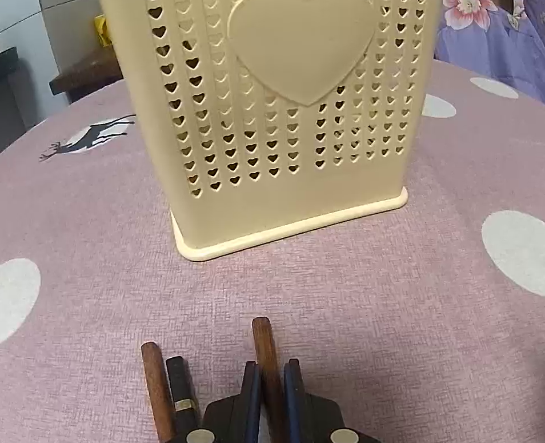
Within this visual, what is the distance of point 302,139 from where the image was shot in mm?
148

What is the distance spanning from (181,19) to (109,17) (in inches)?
0.96

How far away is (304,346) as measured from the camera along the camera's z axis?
0.132 metres

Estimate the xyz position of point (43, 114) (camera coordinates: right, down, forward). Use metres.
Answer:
(-0.595, -0.310, 0.756)

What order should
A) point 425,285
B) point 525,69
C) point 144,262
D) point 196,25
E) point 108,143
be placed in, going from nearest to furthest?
1. point 196,25
2. point 425,285
3. point 144,262
4. point 108,143
5. point 525,69

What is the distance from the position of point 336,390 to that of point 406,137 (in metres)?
0.124

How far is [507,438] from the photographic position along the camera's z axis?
0.091 meters

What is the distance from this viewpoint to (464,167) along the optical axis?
226mm

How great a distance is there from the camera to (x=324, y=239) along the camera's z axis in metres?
0.177

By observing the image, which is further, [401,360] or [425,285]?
[425,285]

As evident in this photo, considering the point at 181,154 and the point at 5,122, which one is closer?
the point at 181,154

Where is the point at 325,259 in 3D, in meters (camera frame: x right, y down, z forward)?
(0.025, 0.018, 0.167)

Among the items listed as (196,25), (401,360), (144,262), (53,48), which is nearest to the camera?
(196,25)

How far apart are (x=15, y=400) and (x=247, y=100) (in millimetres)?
168

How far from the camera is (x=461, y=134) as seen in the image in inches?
10.50

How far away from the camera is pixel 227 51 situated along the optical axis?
11.3 cm

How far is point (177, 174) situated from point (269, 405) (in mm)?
97

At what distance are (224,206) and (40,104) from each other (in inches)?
34.52

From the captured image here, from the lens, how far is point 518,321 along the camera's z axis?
0.425ft

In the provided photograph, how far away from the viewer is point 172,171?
0.139 m

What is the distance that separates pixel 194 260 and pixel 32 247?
12.4 cm

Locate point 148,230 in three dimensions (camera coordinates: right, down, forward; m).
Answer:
(-0.071, 0.004, 0.194)

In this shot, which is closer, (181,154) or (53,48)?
(181,154)
